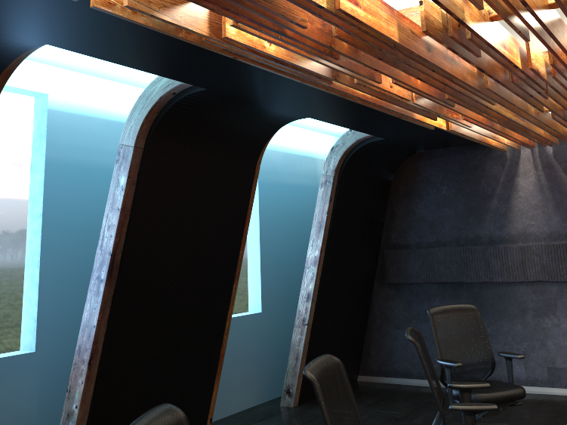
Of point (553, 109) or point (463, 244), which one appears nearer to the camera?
point (553, 109)

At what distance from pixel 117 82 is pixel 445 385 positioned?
4289 millimetres

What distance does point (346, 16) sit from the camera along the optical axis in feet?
10.7

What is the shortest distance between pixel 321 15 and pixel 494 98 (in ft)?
8.40

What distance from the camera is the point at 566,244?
26.8 feet

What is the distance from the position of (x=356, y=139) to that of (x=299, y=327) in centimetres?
236

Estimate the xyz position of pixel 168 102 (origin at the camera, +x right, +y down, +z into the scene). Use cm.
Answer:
(-93, -88, 530)

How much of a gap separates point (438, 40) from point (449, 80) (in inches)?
40.6

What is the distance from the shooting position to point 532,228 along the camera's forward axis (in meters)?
8.41

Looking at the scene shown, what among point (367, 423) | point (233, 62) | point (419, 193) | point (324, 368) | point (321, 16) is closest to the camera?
point (321, 16)

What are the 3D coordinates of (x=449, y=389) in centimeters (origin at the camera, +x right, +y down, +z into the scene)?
(141, 148, 596)

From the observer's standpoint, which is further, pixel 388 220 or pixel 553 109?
pixel 388 220

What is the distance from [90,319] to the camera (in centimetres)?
551

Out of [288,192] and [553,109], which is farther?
[288,192]

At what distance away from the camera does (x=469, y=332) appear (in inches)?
251

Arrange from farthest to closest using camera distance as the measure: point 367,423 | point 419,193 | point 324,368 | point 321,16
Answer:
point 419,193 → point 367,423 → point 324,368 → point 321,16

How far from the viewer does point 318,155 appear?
33.5ft

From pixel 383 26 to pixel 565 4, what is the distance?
3.05 feet

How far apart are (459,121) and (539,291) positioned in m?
3.18

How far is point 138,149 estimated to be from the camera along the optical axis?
17.7 ft

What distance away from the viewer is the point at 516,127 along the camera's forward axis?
263 inches

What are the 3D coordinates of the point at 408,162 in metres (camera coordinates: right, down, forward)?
(1.76, -0.70, 9.33)

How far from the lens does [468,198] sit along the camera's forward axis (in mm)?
8858
